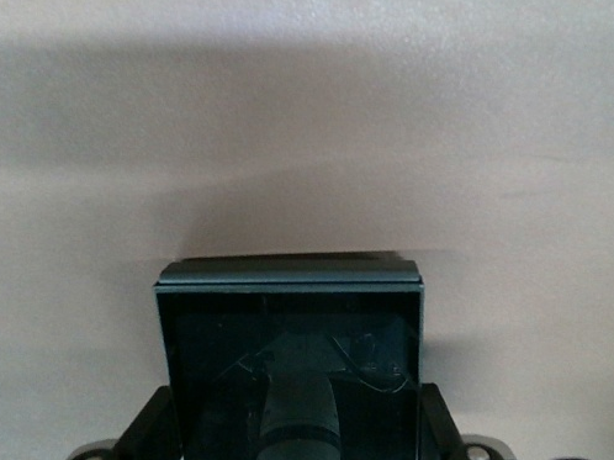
Tell me how far into the scene the phone @ (291, 374) sits, measured from the camera. Report lengths in meters. No need to be exact. Digits only.
0.13
Does the spot at (478, 451) lie beyond 0.06 meters of the camera?
Yes
Let me know the depth of the spot at (47, 125). Report lengths in meters. No need to be exact. Digits only.
0.12
So which is further, the spot at (541, 413) or the spot at (454, 453)?
spot at (541, 413)
the depth at the spot at (411, 209)? Report lengths in meters. No need to be exact. Digits only.
0.13
